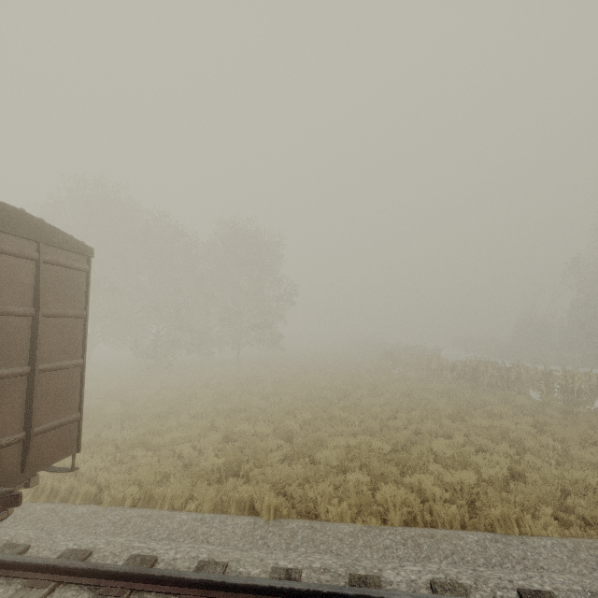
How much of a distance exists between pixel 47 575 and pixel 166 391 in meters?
13.3

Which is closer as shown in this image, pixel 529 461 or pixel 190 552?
pixel 190 552

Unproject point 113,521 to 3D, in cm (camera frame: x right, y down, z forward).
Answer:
(-334, 401, 538)

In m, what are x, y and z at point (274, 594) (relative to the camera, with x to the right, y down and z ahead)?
(-0.30, 3.56, 3.60)

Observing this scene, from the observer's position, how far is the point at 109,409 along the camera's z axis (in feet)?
41.7

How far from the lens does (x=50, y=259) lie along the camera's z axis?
4.79 metres

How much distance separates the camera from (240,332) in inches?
1156

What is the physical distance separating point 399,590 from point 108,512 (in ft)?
17.2

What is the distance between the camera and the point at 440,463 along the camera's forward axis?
823 centimetres

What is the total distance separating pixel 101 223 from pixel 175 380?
15.1 metres

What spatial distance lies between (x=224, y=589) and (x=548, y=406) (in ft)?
48.1

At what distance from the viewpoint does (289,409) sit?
42.6 feet

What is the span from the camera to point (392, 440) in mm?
9156

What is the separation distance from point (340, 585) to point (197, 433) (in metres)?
8.11

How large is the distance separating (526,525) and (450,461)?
2604 mm

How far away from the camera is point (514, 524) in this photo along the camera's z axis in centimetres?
516

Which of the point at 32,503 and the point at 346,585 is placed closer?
the point at 346,585

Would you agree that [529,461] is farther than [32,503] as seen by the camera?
Yes

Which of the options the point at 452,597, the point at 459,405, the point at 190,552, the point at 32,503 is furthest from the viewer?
the point at 459,405

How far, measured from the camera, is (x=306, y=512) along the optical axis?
254 inches

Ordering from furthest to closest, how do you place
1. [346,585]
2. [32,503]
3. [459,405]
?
[459,405], [32,503], [346,585]

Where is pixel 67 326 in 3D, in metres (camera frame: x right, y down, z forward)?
(-3.95, 0.47, 5.11)
